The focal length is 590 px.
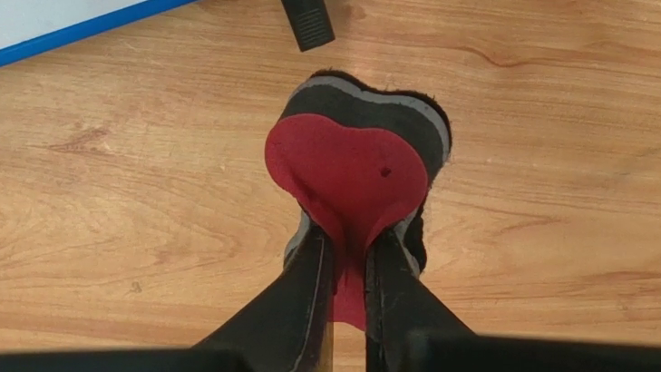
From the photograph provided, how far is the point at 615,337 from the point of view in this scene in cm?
25.5

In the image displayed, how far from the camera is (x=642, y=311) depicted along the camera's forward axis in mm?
252

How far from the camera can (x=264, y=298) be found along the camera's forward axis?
0.097 metres

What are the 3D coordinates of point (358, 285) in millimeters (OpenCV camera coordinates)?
(6, 21, 125)

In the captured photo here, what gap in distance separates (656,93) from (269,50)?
0.506 ft

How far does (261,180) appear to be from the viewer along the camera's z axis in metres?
0.229

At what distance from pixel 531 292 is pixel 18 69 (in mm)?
221

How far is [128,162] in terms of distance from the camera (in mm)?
224

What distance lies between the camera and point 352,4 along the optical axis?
0.215 meters

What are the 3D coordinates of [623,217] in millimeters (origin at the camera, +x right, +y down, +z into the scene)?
(123, 13, 241)

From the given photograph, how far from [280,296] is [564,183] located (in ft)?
0.570

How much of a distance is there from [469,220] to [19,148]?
176 mm

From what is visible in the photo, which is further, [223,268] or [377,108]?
[223,268]

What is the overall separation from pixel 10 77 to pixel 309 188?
5.85 inches

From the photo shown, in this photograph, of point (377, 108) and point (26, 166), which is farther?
point (26, 166)

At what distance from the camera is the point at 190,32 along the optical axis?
0.214m

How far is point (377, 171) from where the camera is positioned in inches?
4.74

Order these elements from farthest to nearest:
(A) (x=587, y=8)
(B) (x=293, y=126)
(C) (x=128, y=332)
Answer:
(C) (x=128, y=332), (A) (x=587, y=8), (B) (x=293, y=126)

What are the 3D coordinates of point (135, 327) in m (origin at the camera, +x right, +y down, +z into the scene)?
(-0.079, 0.058, 0.241)

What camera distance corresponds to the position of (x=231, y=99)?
0.221 m

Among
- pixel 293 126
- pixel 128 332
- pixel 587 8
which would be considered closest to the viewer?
pixel 293 126

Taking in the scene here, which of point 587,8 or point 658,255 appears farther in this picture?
point 658,255

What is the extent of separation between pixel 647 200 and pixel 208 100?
184 millimetres
